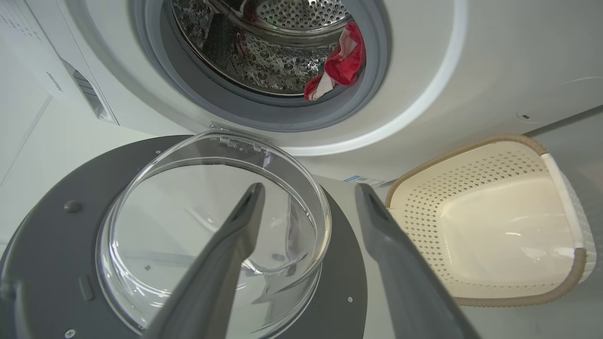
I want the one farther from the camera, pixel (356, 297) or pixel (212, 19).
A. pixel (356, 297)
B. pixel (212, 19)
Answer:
B.
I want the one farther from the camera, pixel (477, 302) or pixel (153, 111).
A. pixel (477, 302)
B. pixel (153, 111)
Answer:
B.
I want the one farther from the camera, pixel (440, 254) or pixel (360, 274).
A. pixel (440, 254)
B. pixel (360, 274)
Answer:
A.
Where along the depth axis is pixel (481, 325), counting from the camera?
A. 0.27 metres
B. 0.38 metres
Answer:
B.
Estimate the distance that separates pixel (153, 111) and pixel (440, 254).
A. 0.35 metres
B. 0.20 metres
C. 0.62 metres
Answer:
C.
